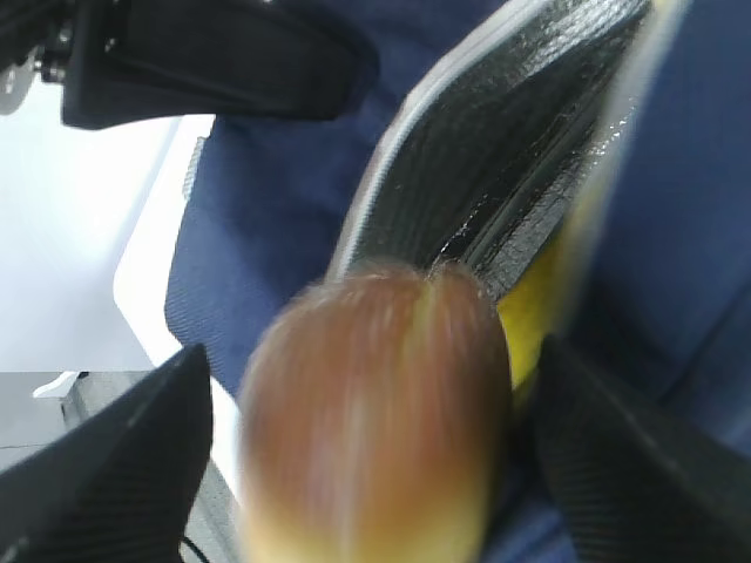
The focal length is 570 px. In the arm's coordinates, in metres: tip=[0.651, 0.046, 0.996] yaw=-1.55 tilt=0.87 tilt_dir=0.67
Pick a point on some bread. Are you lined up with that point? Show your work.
Bread: at (376, 411)
Where the gripper would land if lowered straight down: (372, 381)
Gap right in the image ≈ 0.012 m
Gap up in the image ≈ -0.005 m
Image right, in the arm's axes = (cos(yaw), sin(yaw)) = (cos(-1.55), sin(-1.55)) = (0.021, -1.000)
Image up, in the arm's axes = (-sin(yaw), cos(yaw)) = (1.000, 0.021)
Move = gap right · image right + gap up · image up = 0.012 · (0.021, -1.000) + (-0.005) · (1.000, 0.021) = (-0.005, -0.012) m
New position = tip + move = (0.651, 0.046) + (-0.005, -0.012) = (0.646, 0.034) m
Length of the move = √((-0.005)² + (-0.012)²) = 0.013 m
Lined up (within 0.02 m)? 0.013 < 0.02, so yes
